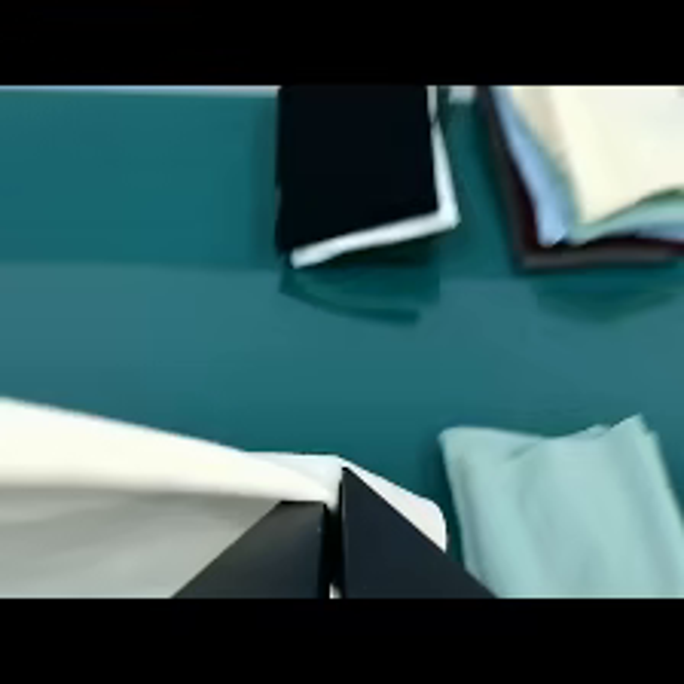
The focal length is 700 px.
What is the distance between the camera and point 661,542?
611 millimetres

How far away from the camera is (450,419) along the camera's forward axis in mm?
697

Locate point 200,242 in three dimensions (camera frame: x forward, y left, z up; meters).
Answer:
(0.821, 0.114, 0.161)

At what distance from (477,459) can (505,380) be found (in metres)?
0.109

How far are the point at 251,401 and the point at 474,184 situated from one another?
413mm

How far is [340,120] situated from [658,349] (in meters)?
0.435

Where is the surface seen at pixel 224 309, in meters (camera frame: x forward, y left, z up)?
(0.770, 0.080, 0.077)

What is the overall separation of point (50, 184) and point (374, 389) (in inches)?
19.14

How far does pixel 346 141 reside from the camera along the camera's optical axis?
2.637 ft

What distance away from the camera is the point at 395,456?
675 millimetres

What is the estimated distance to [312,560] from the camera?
118 millimetres

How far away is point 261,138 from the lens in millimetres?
917

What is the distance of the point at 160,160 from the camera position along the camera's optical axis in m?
0.897

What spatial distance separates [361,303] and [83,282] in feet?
1.027

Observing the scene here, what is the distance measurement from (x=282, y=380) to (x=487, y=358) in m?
0.216

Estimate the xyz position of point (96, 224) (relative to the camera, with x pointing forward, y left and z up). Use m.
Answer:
(0.835, 0.239, 0.186)

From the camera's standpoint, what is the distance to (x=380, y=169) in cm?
77.5

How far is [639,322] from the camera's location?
0.761 m
